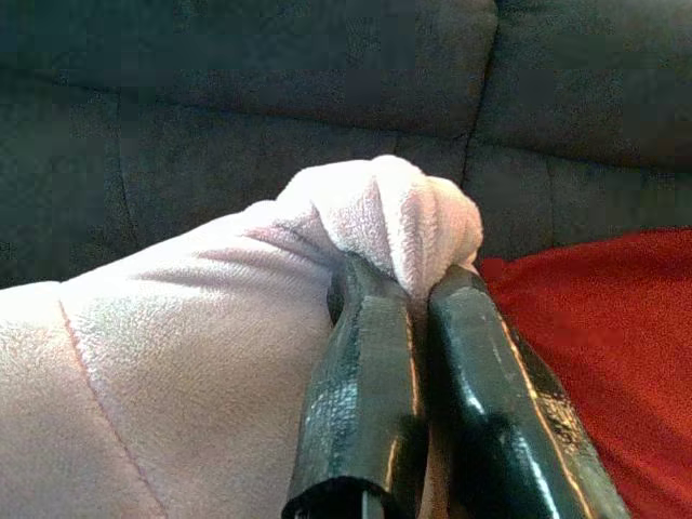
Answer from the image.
point column 107, row 175 rearward offset from point column 463, row 297:
409 mm
